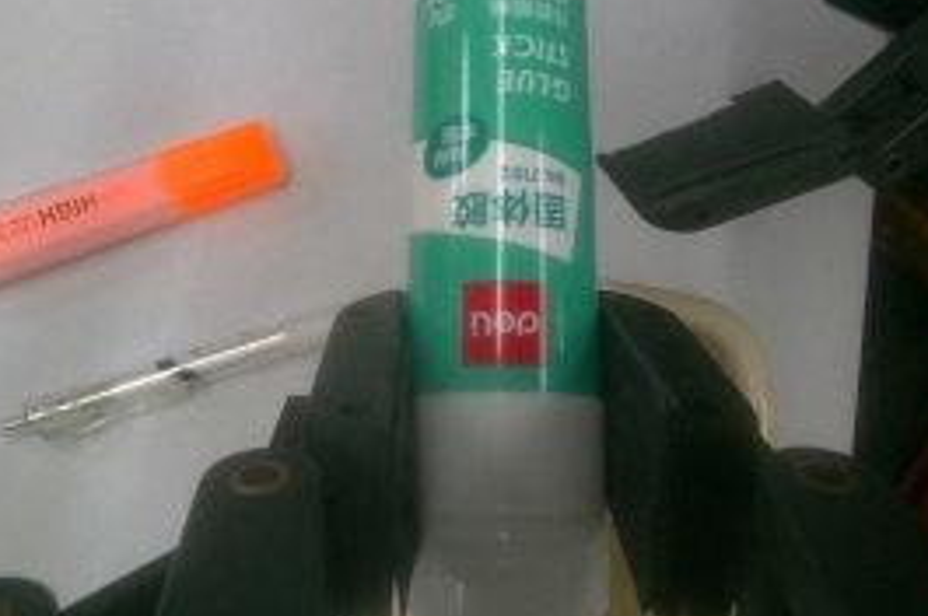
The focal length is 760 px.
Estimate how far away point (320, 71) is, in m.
0.292
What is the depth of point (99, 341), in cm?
25.5
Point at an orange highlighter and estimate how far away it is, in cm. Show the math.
Location: (89, 211)
Edges: (89, 176), (112, 242)
Span in pixels = sqrt((112 - 89)**2 + (242 - 176)**2) = 70 px
Actual span ~ 2.4 cm
Distance = focal length * actual span / span in pixels = 760 * 2.4 / 70 = 26.1 cm
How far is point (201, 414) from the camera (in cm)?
25.2
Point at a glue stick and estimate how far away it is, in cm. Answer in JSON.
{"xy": [513, 561], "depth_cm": 7.8}
